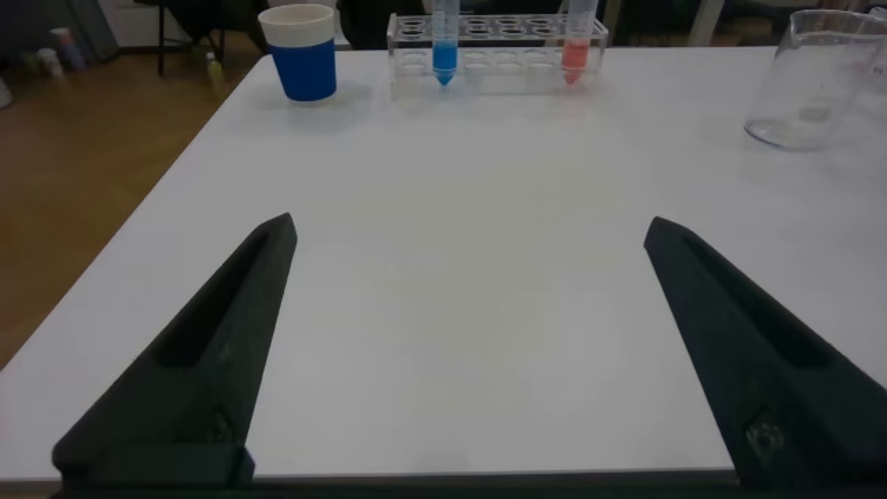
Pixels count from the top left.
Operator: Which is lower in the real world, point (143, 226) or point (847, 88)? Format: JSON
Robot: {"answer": "point (143, 226)"}
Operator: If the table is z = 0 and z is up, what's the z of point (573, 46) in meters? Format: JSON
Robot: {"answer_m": 0.054}
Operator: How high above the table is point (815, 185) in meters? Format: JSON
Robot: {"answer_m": 0.000}
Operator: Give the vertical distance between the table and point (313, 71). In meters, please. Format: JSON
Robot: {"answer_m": 0.040}
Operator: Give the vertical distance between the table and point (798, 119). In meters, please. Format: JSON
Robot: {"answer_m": 0.031}
